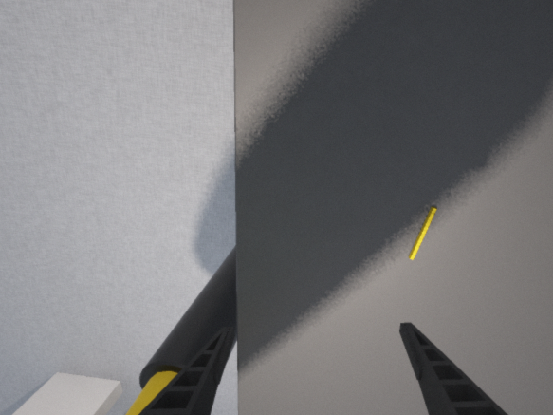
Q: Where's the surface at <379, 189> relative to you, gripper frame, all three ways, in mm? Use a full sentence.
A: The displacement from the fingertips to the surface at <379, 189> in the end-effector frame is 58 mm to the right, 20 mm up and 161 mm forward.
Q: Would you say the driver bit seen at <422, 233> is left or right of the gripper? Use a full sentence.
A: Relative to my fingers, the driver bit seen at <422, 233> is on my right.
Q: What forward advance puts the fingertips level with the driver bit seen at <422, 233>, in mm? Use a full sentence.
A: The remaining forward travel before the fingers are even with the driver bit seen at <422, 233> is 152 mm.
